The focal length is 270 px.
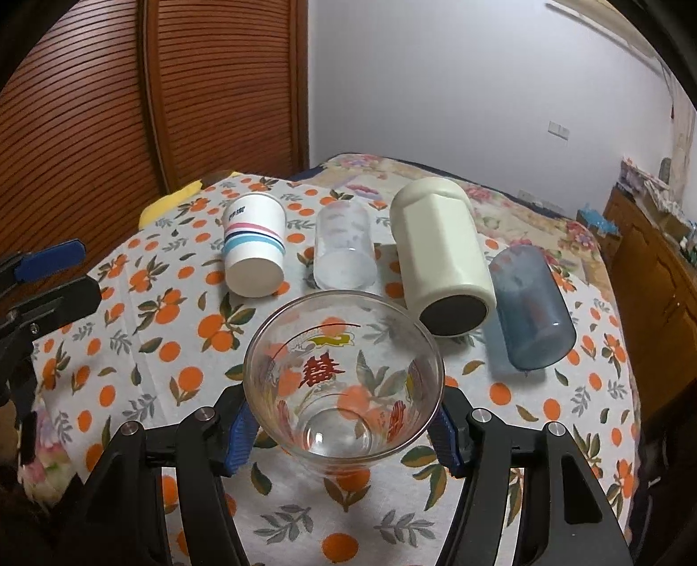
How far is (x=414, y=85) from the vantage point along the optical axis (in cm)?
157.1

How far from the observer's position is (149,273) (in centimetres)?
26.2

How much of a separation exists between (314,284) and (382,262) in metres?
0.077

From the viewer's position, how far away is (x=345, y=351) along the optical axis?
0.384ft

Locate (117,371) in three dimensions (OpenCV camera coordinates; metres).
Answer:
(-0.204, 0.077, 0.168)

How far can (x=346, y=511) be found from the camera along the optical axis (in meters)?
0.122

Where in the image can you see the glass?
(343,373)

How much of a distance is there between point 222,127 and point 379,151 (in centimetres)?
152.9

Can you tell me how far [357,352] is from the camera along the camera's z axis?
11.6cm

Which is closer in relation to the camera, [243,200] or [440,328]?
[440,328]

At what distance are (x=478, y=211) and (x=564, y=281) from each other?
0.792 metres

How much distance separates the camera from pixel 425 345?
94mm

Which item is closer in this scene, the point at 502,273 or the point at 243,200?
the point at 502,273

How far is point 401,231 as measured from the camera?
243 mm

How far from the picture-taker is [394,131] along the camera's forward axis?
6.181 ft

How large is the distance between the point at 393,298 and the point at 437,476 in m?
0.161

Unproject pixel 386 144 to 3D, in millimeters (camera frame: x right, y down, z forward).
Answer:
(311, -1106, 1980)

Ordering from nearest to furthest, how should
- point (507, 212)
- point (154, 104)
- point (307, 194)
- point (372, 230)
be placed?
1. point (372, 230)
2. point (307, 194)
3. point (154, 104)
4. point (507, 212)
